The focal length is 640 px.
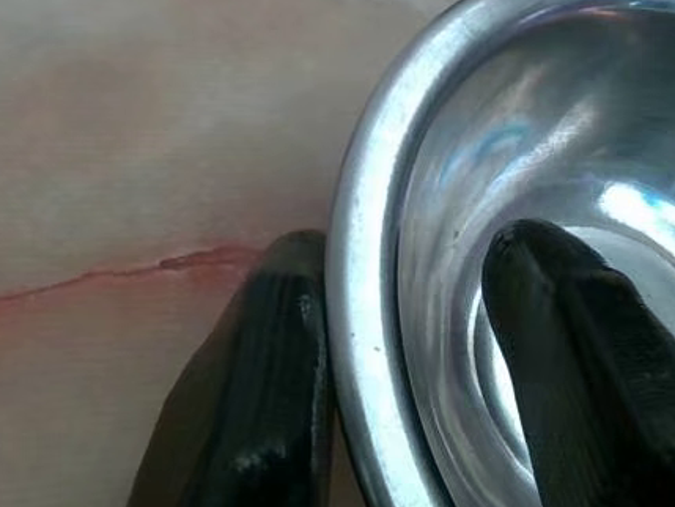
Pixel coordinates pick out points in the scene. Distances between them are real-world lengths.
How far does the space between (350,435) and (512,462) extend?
0.195 feet

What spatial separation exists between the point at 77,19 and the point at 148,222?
5.3 cm

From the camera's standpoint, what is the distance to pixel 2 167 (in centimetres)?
12.4

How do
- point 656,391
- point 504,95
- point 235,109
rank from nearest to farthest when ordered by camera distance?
point 656,391
point 504,95
point 235,109

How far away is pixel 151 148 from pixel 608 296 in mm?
93

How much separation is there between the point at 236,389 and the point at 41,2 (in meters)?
0.118

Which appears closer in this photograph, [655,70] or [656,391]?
[656,391]

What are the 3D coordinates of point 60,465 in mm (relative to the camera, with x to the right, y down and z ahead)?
(-43, 33, 105)

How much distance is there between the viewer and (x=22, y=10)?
139 mm

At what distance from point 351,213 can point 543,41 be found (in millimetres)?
50

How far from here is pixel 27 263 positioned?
4.64 inches

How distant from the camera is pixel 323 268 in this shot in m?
0.080

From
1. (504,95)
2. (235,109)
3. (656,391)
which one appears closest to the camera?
(656,391)

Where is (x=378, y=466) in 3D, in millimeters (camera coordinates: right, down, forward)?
(4, 22, 68)

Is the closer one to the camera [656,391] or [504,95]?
[656,391]

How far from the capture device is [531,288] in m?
0.081

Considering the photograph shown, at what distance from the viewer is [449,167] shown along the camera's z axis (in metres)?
0.120

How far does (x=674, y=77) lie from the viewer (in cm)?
11.6

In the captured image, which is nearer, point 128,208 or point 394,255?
point 394,255

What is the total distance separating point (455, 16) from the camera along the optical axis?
93mm

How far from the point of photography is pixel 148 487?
61mm

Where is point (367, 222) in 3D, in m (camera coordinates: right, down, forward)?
(0.004, -0.004, 0.079)

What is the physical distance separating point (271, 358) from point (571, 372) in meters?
0.032
